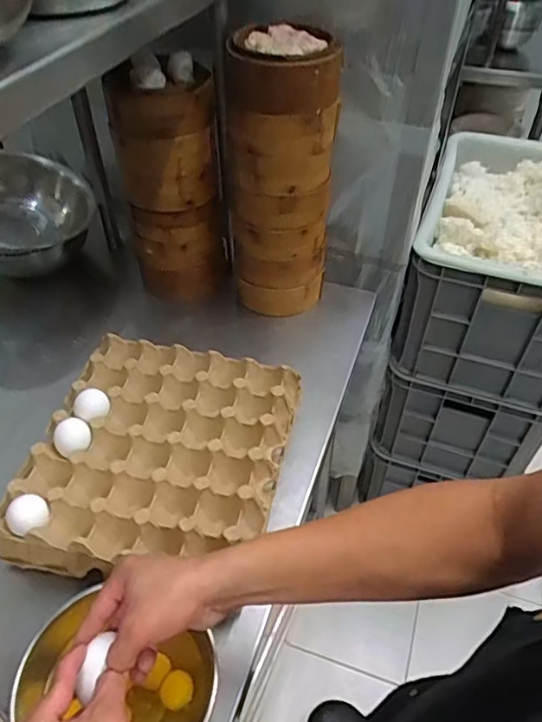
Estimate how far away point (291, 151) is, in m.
0.731
